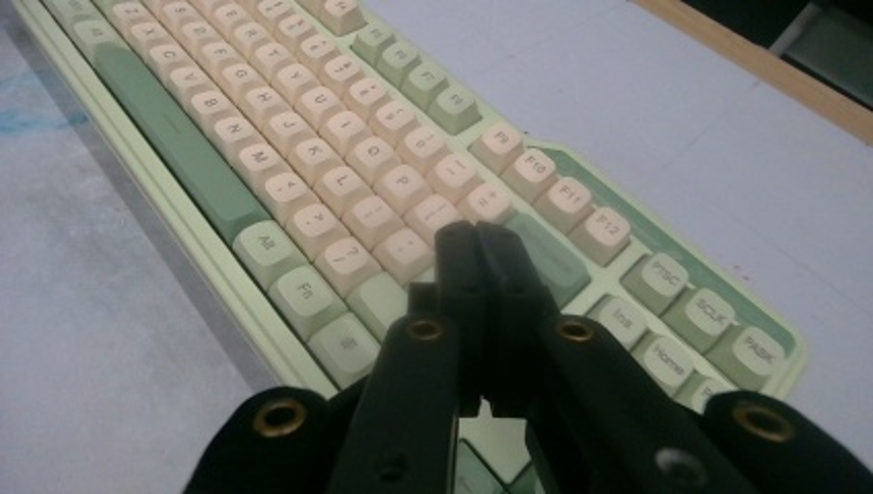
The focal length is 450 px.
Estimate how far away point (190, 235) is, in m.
0.162
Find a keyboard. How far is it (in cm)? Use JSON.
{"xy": [307, 145], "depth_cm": 18.0}
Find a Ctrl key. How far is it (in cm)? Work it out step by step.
Location: (746, 355)
Edge pixels: (730, 375), (766, 333)
Size in pixels = sqrt((766 - 730)^2 + (375 - 333)^2) = 55 px
Real size: about 1.9 cm
Distance = focal length * real size / size in pixels = 450 * 1.9 / 55 = 15.5 cm
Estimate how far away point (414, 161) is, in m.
0.182
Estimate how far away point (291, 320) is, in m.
0.147
